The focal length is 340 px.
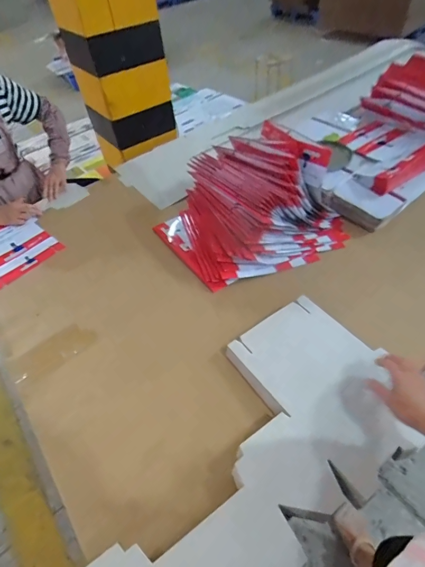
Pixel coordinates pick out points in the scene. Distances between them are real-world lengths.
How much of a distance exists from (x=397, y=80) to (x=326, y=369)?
3.716 ft

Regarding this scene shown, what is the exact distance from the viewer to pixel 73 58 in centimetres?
183.0

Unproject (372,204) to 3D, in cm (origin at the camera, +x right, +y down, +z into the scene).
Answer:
(48.4, -23.9, 103.4)

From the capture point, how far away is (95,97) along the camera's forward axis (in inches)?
74.04

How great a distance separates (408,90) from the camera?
3.991ft

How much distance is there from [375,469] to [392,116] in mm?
1229

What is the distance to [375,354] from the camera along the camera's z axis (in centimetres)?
68.5

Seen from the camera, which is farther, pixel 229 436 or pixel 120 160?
pixel 120 160

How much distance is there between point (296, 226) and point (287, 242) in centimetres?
5.3

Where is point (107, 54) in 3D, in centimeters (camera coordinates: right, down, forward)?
(-51.9, -113.3, 168.8)

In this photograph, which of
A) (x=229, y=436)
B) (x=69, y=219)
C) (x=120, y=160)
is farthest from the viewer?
(x=120, y=160)

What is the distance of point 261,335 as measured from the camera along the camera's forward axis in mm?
758

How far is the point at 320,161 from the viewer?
0.961 meters

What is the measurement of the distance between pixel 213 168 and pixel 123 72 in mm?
1169

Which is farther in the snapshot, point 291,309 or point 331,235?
point 331,235

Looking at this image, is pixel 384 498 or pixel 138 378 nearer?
pixel 138 378

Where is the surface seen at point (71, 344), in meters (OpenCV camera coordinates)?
(-0.333, 0.144, 0.808)

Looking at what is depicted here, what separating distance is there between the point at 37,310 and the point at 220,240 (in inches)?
20.86

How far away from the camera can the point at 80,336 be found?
828 millimetres

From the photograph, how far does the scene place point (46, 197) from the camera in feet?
4.042

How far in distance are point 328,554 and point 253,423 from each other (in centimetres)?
70.3

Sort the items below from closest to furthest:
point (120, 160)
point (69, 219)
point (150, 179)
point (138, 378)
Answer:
point (138, 378)
point (69, 219)
point (150, 179)
point (120, 160)

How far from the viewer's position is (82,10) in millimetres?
1563
